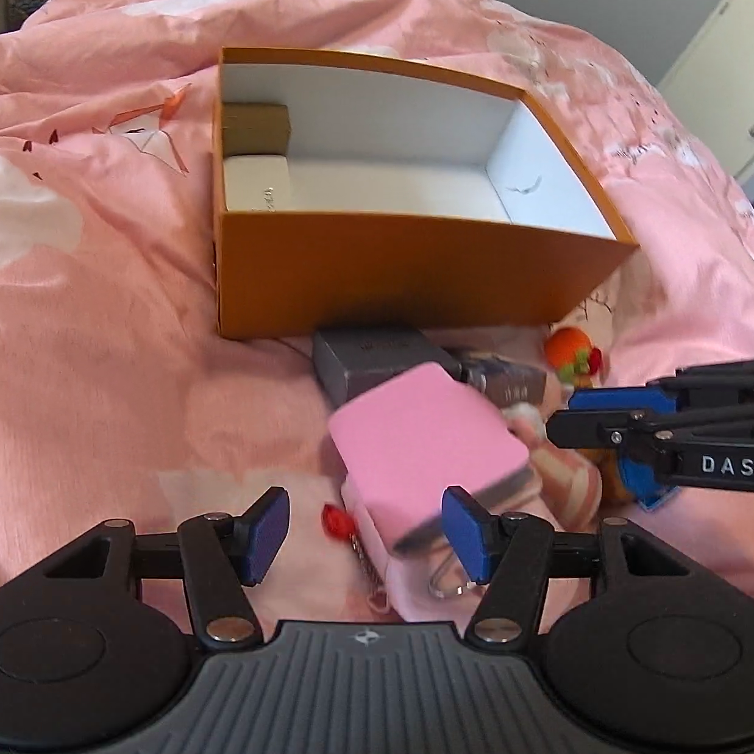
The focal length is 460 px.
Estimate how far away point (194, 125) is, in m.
0.365
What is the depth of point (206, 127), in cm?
37.2
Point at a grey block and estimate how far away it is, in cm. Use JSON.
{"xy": [352, 359], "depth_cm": 26.5}
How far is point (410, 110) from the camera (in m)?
0.374
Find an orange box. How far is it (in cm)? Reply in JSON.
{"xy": [379, 191], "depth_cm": 39.7}
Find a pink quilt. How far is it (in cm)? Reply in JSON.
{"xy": [47, 298], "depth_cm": 17.8}
